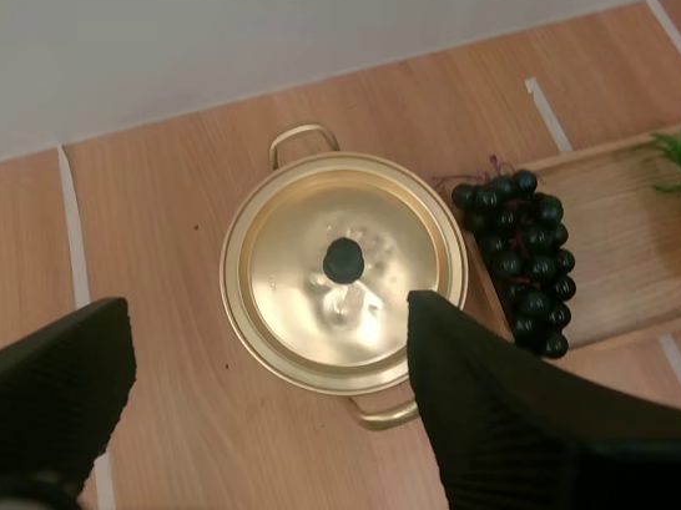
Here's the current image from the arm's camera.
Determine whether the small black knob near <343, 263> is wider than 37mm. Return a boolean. False
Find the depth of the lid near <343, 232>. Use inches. ~13.4in.
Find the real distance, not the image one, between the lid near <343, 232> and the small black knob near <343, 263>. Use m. ~0.035m.
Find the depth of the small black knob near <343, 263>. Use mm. ~310mm.
